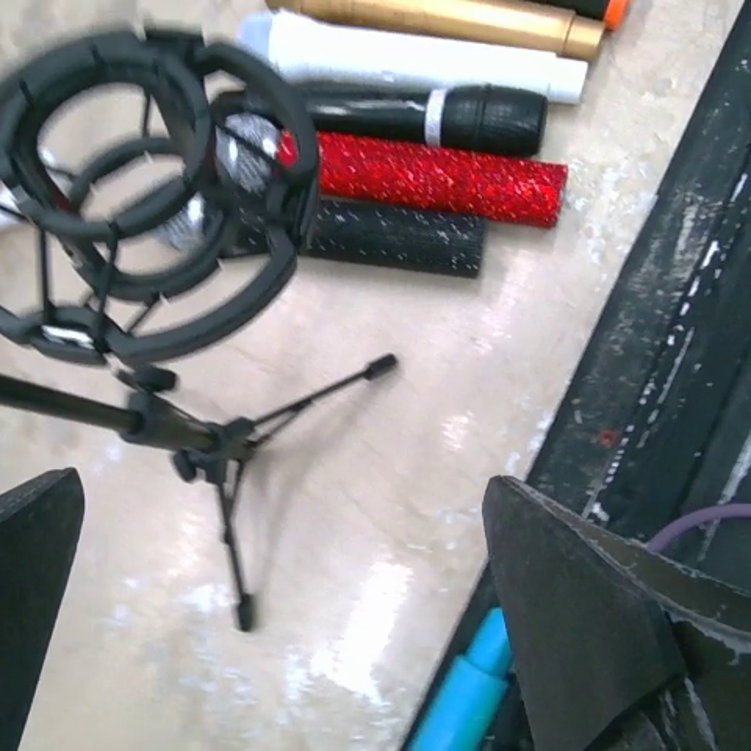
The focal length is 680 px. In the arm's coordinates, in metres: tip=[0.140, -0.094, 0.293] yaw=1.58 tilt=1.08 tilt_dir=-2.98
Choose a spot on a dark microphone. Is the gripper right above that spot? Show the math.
Dark microphone: at (479, 118)
Spot straight below the gripper: (430, 517)
Gap right in the picture ~ 0.044 m
Gap up in the picture ~ 0.239 m
Picture right, in the arm's axes = (cos(yaw), sin(yaw)) = (cos(1.58), sin(1.58)) = (-0.009, 1.000)
Picture up, in the arm's axes = (-sin(yaw), cos(yaw)) = (-1.000, -0.009)
Move = gap right * picture right + gap up * picture up = 0.044 * (-0.009, 1.000) + 0.239 * (-1.000, -0.009) = (-0.239, 0.042) m
Target = tip + move = (0.140, -0.094) + (-0.239, 0.042) = (-0.099, -0.052) m
Distance to move = sqrt((-0.239)**2 + 0.042**2) = 0.243 m
Lined up (within 0.02 m)? 0.243 >= 0.02, so no
